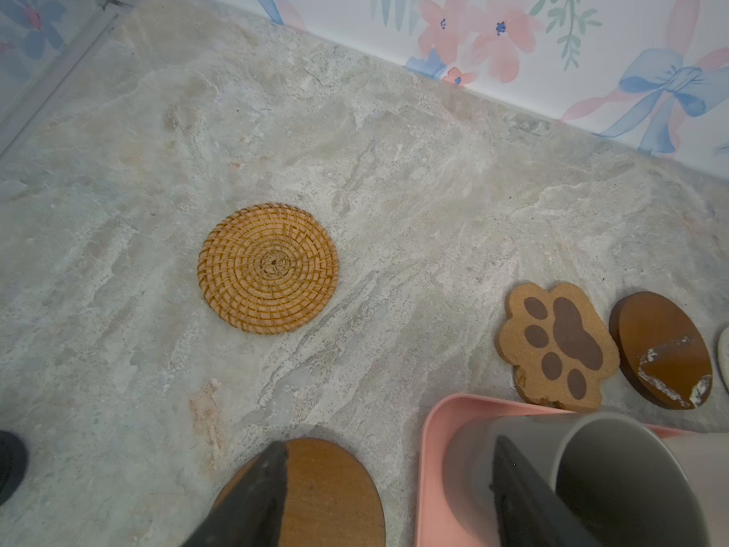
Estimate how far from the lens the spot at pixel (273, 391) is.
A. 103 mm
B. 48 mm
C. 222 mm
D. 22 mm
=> C. 222 mm
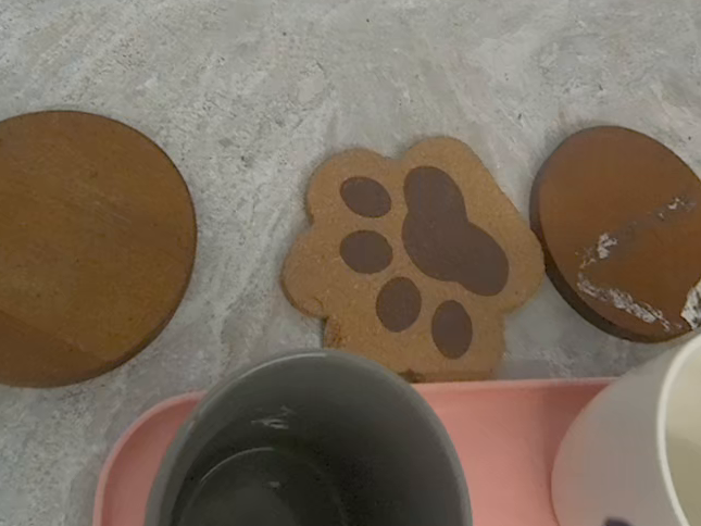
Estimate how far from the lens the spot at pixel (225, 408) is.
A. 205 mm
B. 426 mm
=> A. 205 mm
